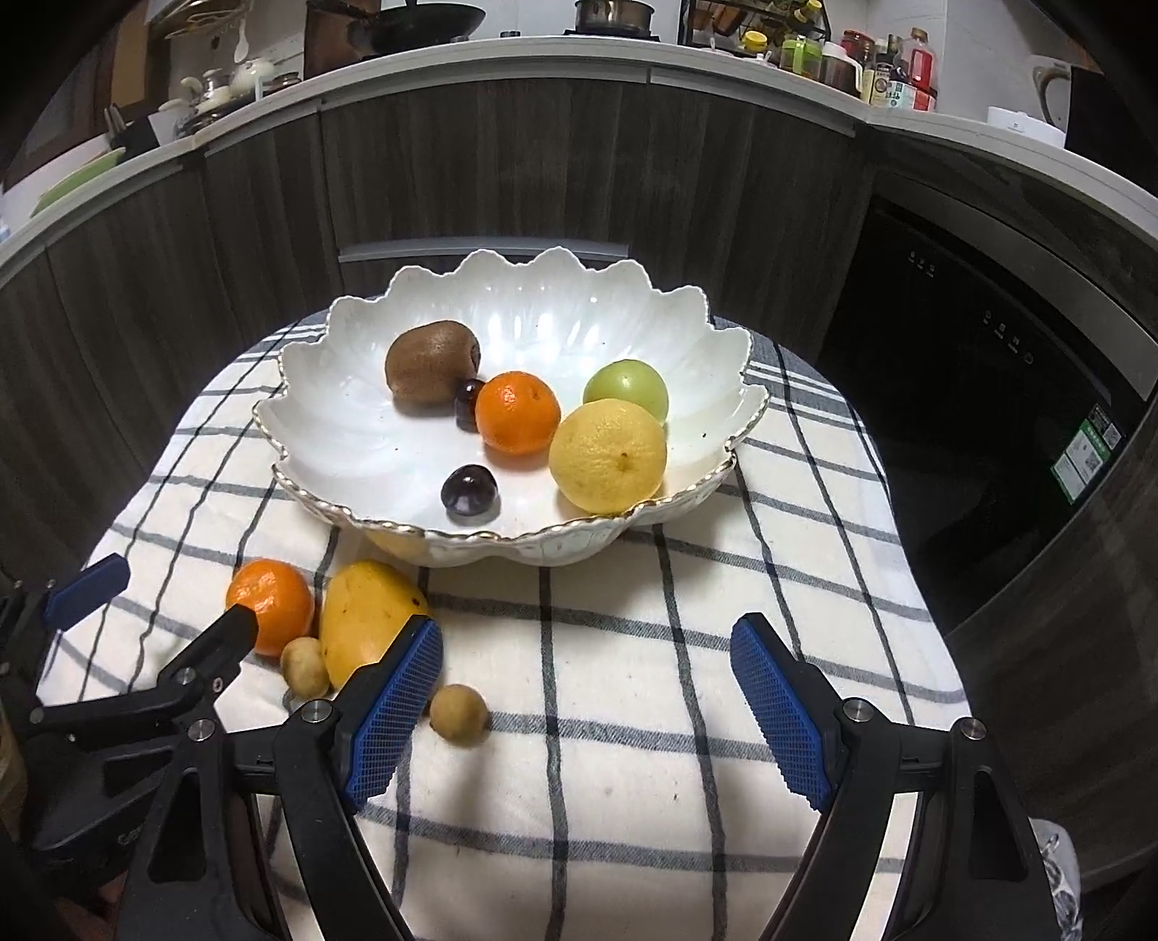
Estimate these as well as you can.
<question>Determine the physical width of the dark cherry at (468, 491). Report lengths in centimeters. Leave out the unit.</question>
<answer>2.8</answer>
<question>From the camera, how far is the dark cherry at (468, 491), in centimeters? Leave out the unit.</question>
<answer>20.8</answer>
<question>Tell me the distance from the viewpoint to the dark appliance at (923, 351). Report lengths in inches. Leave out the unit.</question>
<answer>17.5</answer>
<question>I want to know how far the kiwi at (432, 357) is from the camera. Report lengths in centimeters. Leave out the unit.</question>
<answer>24.5</answer>
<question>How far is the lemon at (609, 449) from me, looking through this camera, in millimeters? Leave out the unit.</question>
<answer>184</answer>
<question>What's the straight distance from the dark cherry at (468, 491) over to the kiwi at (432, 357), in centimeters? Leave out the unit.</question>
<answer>9.5</answer>
